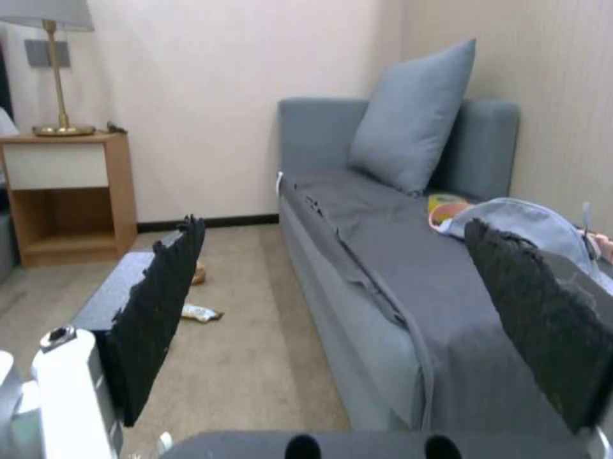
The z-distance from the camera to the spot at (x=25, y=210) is 1389 mm.
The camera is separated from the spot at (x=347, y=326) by 690 mm.
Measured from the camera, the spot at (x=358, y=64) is 1892 mm away.
